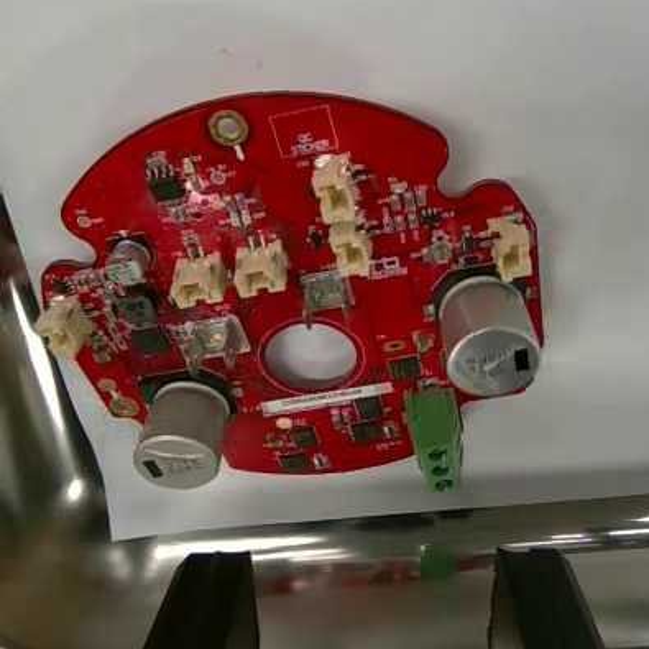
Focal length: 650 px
The direct distance between the metal tray at column 544, row 529 and the round red circuit board at column 294, row 308 works out to 8.4 centimeters.
The round red circuit board at column 294, row 308 has a depth from the camera of 12.1 centimeters.
The metal tray at column 544, row 529 is at a depth of 15.3 centimeters.
For the round red circuit board at column 294, row 308, the width is 9.2 centimeters.
